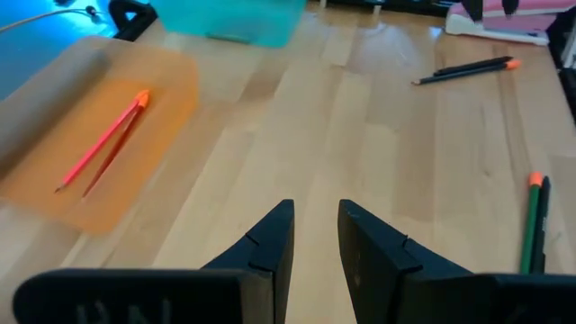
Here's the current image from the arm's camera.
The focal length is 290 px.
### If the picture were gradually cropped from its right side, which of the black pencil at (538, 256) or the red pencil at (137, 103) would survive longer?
The red pencil.

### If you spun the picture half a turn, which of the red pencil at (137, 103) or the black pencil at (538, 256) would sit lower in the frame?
The red pencil.

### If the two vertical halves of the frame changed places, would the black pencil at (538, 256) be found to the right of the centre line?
No.

